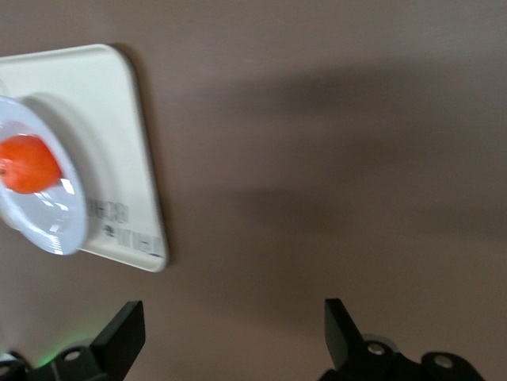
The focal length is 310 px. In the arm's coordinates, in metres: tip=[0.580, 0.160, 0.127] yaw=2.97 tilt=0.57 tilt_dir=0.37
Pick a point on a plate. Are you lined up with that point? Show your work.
Plate: pixel (50, 217)
Going straight down, the gripper lands at: (311, 209)
Offset right in the image ~ -0.419 m
Offset up in the image ~ -0.101 m
Image right, in the arm's axes = (cos(yaw), sin(yaw)) = (cos(2.97), sin(2.97)) = (-0.985, 0.171)
Image up, in the arm's axes = (-sin(yaw), cos(yaw)) = (-0.171, -0.985)
Move = offset right * image right + offset up * image up = -0.419 * (-0.985, 0.171) + (-0.101) * (-0.171, -0.985) = (0.430, 0.028) m
New position = tip + move = (0.580, 0.160) + (0.430, 0.028) = (1.010, 0.188) m
Length of the move = sqrt(0.430**2 + 0.028**2) = 0.431 m
Lined up (within 0.02 m)? 0.431 >= 0.02, so no
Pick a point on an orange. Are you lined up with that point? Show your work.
Orange: pixel (30, 170)
Going straight down, the gripper lands at: (311, 209)
Offset right in the image ~ -0.333 m
Offset up in the image ~ 0.004 m
Image right, in the arm's axes = (cos(yaw), sin(yaw)) = (cos(2.97), sin(2.97)) = (-0.985, 0.171)
Image up, in the arm's axes = (-sin(yaw), cos(yaw)) = (-0.171, -0.985)
Move = offset right * image right + offset up * image up = -0.333 * (-0.985, 0.171) + 0.004 * (-0.171, -0.985) = (0.327, -0.061) m
New position = tip + move = (0.580, 0.160) + (0.327, -0.061) = (0.907, 0.099) m
Length of the move = sqrt(0.327**2 + (-0.061)**2) = 0.333 m
Lined up (within 0.02 m)? 0.333 >= 0.02, so no
